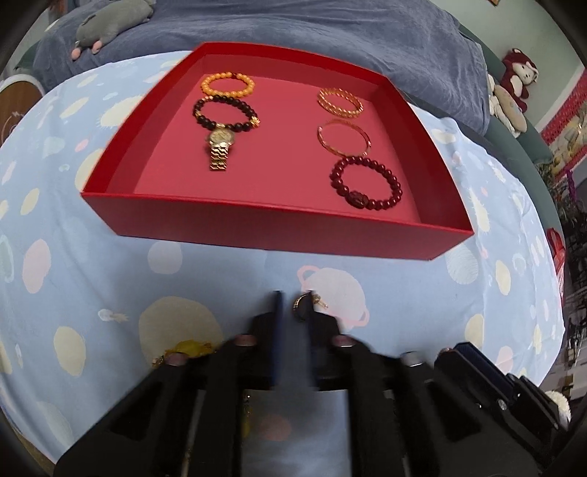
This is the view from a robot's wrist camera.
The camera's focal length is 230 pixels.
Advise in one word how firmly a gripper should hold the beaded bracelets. Gently
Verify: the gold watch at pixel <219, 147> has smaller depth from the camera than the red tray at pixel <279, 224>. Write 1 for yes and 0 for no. 0
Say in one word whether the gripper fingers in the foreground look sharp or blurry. Blurry
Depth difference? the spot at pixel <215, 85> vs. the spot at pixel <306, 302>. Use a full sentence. The depth offset of the spot at pixel <215, 85> relative to the spot at pixel <306, 302> is 8.6 cm.
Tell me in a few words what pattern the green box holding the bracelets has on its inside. The box is red and plain inside.
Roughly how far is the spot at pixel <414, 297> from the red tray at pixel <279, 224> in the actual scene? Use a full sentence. Measured in 3D, the distance from the spot at pixel <414, 297> to the red tray at pixel <279, 224> is 11.4 cm.
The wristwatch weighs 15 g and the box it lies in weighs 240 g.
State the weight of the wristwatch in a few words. 15 g
